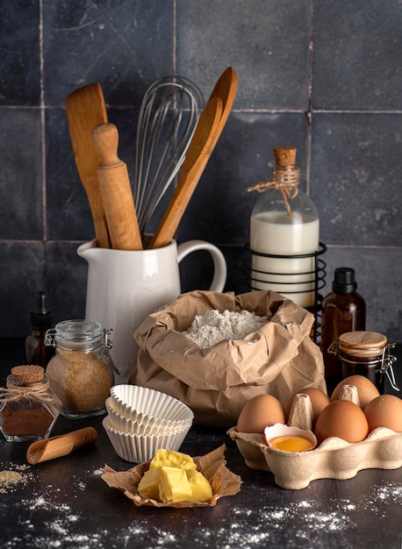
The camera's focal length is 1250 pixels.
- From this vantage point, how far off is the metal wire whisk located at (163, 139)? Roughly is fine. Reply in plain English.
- The camera is 1.4 meters from the metal wire whisk located at (163, 139).
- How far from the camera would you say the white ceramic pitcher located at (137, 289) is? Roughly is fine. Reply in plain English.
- Around 1.3 meters.
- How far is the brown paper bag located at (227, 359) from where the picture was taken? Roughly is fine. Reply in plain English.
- Roughly 1.2 meters from the viewpoint.
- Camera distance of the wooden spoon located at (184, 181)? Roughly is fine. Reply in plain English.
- I'd estimate 1.3 meters.
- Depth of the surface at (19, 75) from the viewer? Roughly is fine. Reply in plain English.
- Around 1.4 meters.
